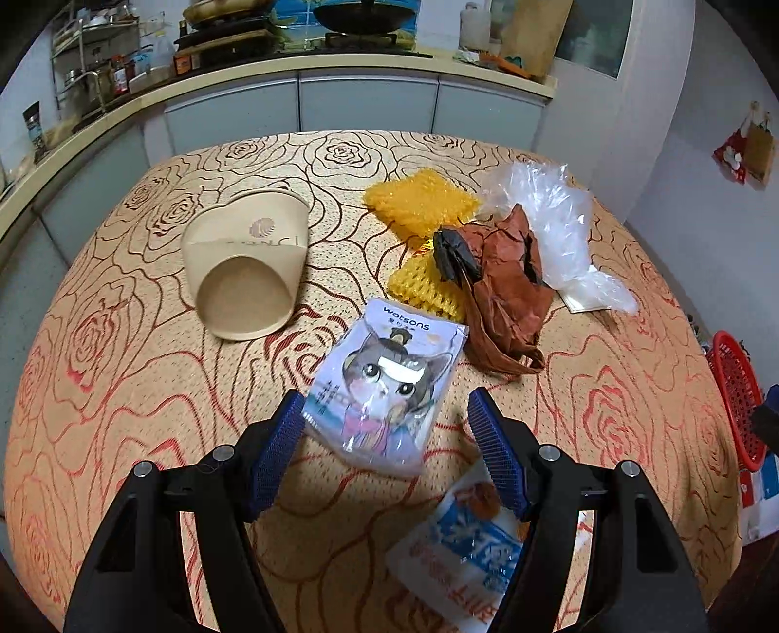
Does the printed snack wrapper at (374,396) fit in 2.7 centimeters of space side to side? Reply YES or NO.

NO.

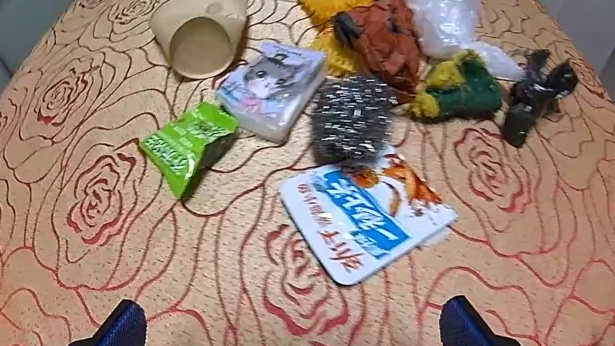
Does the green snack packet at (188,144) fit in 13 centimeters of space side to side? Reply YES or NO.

YES.

